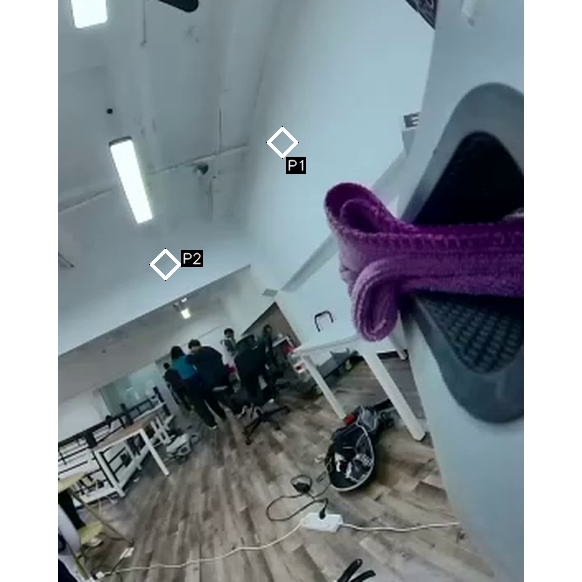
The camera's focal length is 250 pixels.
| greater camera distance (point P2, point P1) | point P2 |
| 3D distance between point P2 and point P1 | 2.62 m |
